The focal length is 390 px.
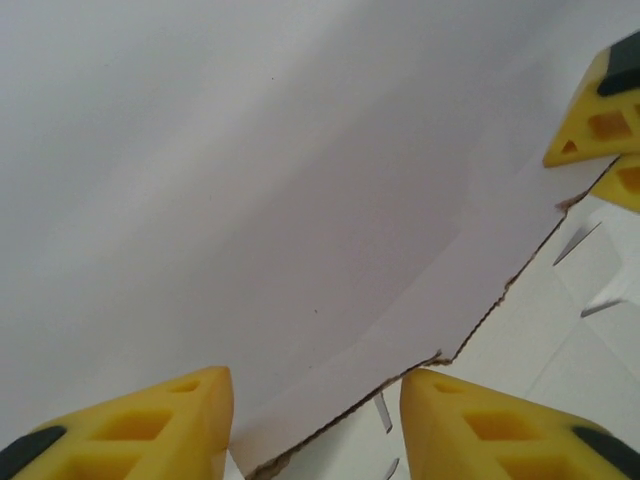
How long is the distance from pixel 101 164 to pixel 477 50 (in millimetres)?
284

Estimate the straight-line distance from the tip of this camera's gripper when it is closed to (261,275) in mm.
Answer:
171

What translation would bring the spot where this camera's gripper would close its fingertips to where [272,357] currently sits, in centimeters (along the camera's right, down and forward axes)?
(-3.0, 4.1, 15.8)

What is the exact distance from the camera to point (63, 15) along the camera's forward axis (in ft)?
0.948

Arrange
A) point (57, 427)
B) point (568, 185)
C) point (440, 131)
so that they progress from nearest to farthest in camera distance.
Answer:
point (57, 427)
point (568, 185)
point (440, 131)

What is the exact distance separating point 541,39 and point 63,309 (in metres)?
0.389

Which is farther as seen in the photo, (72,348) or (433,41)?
(433,41)

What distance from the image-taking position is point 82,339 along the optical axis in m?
0.252

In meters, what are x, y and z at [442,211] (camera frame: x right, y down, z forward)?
(0.086, -0.020, 0.268)

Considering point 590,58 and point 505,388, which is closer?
point 505,388

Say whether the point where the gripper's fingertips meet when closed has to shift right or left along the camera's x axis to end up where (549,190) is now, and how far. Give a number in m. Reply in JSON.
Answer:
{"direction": "right", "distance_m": 0.082}

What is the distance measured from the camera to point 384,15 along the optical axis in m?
0.292

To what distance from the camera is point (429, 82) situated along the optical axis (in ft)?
0.931

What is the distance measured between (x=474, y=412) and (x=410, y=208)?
20.7 centimetres

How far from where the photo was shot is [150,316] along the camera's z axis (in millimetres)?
255

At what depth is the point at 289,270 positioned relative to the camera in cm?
26.0

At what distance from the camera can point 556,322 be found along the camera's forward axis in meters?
0.257

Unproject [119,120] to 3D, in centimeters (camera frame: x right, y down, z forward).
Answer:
(-14.0, -8.5, 27.6)

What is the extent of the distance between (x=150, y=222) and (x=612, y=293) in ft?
1.034

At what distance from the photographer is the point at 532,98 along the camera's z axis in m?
0.282

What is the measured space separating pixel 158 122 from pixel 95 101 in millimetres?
49

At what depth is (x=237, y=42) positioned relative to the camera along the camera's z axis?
28.7 cm

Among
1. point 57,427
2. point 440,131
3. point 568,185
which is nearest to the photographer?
point 57,427

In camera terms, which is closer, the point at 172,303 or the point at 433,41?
the point at 172,303

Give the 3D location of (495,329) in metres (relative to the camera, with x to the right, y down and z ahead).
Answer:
(0.117, 0.059, 0.256)

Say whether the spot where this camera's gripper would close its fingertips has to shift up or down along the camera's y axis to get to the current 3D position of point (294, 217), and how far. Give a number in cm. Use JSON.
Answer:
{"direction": "up", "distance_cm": 5.0}

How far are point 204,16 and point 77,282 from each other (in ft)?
0.693
